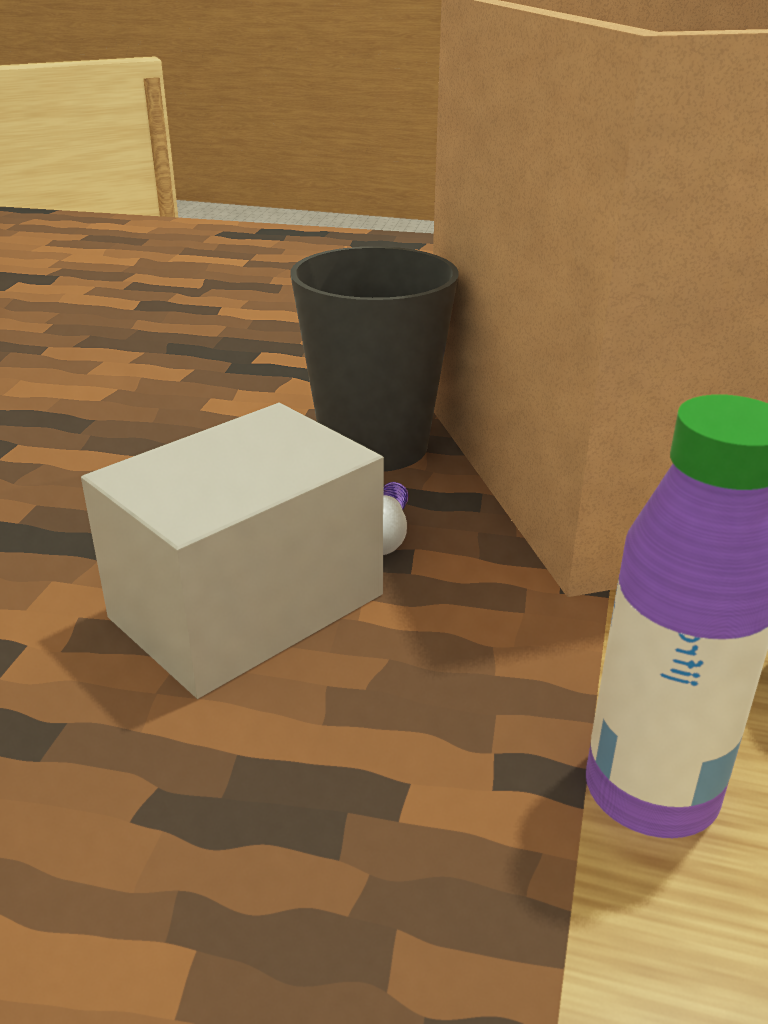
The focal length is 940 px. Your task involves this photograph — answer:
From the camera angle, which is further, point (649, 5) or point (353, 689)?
point (649, 5)

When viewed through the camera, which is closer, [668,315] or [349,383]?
[668,315]

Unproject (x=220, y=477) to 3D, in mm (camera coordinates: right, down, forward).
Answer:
(-62, -13, 359)

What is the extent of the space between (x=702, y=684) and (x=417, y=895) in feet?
0.349

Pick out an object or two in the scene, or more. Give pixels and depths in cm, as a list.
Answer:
- bottle (687, 627): 26.0 cm

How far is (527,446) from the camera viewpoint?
431 mm

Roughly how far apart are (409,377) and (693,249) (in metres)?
0.168

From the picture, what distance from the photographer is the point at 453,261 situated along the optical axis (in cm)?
49.4

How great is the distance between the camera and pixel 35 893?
0.937 ft

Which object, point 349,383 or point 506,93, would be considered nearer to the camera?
point 506,93

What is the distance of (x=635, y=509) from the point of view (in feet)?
1.297

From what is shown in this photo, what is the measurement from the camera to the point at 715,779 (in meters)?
0.293

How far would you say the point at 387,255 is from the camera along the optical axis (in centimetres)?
51.0

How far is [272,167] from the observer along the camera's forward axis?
3.931 m

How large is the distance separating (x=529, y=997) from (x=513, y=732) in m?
0.100

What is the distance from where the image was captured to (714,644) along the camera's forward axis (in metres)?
0.260

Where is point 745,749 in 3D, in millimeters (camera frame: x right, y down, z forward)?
(129, 85, 336)

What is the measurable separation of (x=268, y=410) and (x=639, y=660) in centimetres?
20.2
